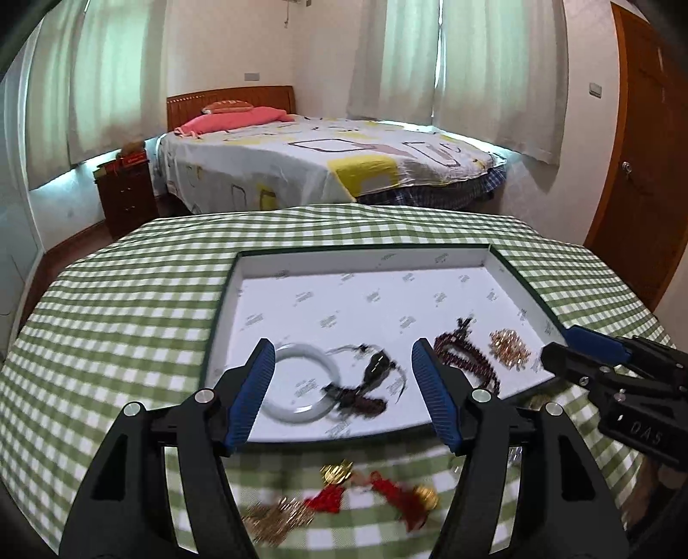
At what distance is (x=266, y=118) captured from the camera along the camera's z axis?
178.4 centimetres

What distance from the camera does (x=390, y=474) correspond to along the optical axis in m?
0.140

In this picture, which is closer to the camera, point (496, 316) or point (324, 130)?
point (496, 316)

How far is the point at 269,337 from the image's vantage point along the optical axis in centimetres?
23.2

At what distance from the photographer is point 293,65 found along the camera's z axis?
216.5 cm

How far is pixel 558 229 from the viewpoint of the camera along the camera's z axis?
127.5cm

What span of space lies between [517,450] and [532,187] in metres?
1.729

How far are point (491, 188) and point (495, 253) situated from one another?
1.216 m

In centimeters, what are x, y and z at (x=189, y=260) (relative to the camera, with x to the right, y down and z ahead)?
(-21.8, -2.4, 32.8)

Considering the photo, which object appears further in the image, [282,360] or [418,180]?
[418,180]

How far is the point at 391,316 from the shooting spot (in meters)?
0.261

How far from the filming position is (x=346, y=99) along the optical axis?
1.978 metres

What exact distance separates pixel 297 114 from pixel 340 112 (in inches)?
25.99

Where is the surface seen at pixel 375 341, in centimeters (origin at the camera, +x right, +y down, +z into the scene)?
(2.7, 5.7, 23.4)

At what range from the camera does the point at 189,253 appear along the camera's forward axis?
342 millimetres

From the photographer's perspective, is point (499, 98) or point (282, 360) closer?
point (282, 360)

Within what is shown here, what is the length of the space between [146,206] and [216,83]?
1.313 metres

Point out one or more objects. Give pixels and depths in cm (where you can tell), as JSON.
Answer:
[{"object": "dark gourd pendant", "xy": [376, 366], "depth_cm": 19.8}, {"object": "shallow white tray", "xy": [366, 267], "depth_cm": 31.8}, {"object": "gold pearl brooch", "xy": [510, 346], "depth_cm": 21.4}, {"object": "green-checked tablecloth", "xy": [129, 301], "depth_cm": 25.2}, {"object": "white bangle", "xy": [301, 383]}]
